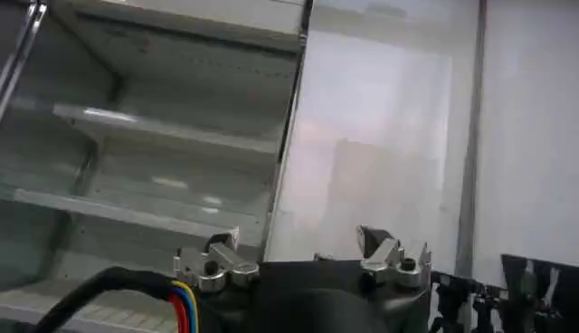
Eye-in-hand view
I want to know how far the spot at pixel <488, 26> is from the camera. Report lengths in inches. The camera sees the spot at pixel <488, 26> at a depth of 77.2 inches.
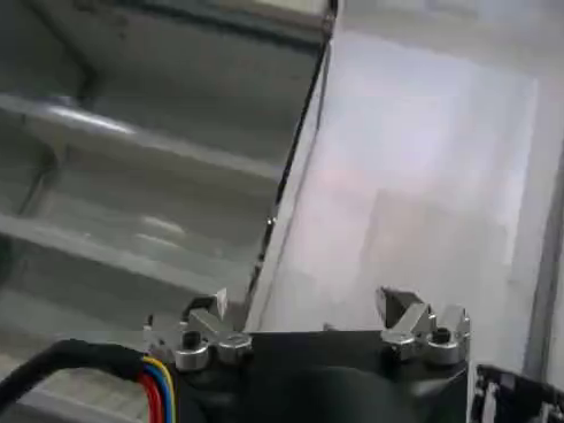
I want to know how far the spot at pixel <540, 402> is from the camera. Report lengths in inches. The camera sees the spot at pixel <540, 402> at a depth of 38.3 inches.
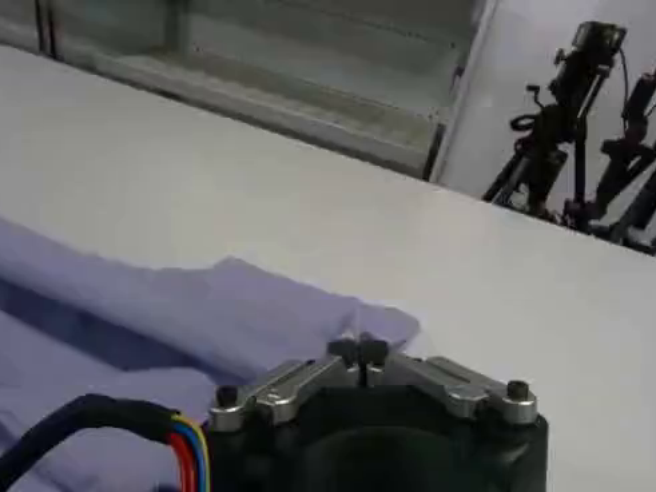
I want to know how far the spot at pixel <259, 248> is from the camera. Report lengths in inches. The camera sees the spot at pixel <259, 248> at a depth of 14.8 inches.
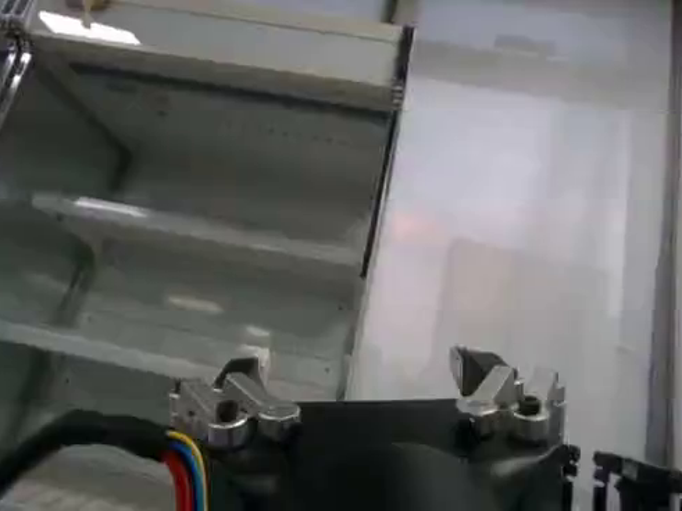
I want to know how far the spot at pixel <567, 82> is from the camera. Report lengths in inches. The camera sees the spot at pixel <567, 82> at a depth of 75.4 inches.
